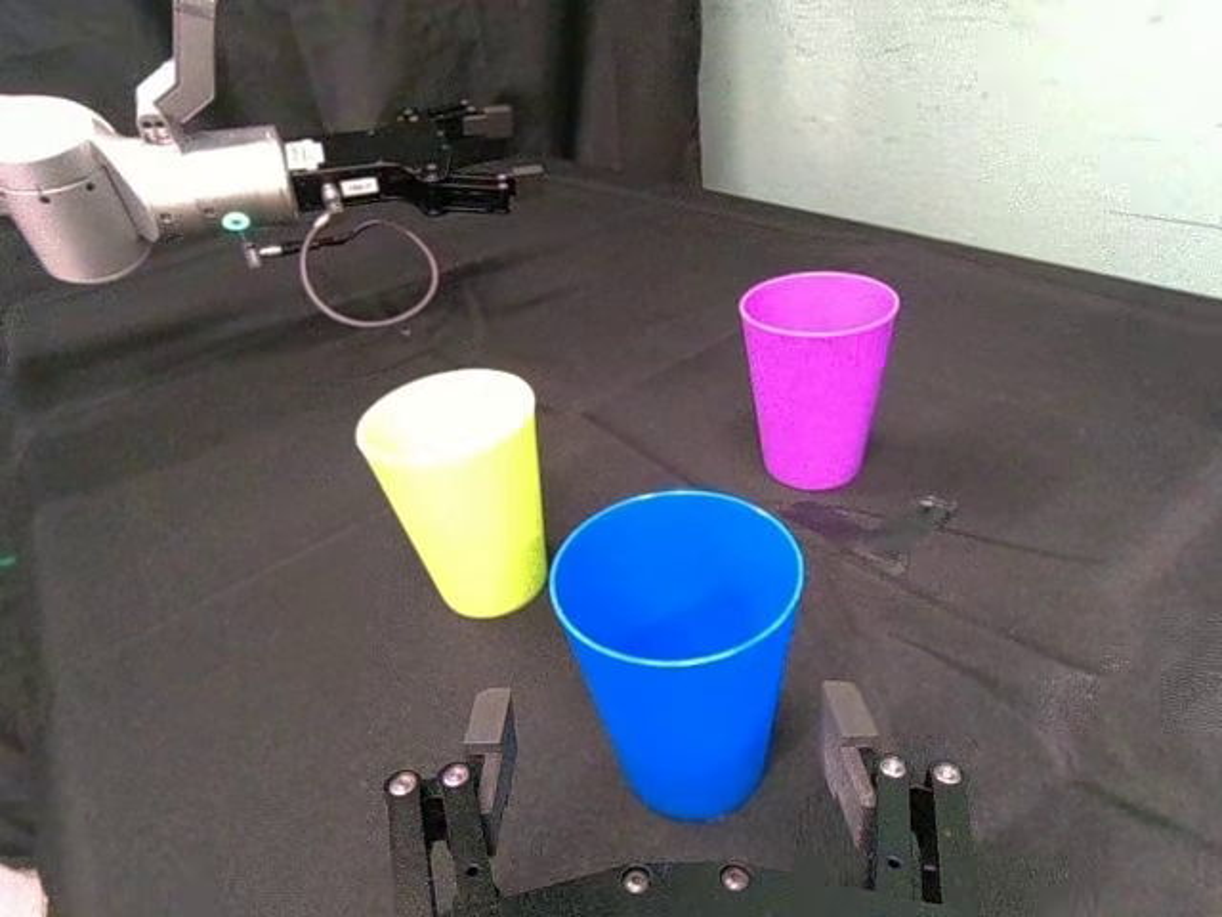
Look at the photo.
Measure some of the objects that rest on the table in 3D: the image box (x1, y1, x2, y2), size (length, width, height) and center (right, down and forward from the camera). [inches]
1. blue cup: [550, 491, 804, 821], [2.4, 2.4, 3.2], [0.8, 2.4, 8.4] in

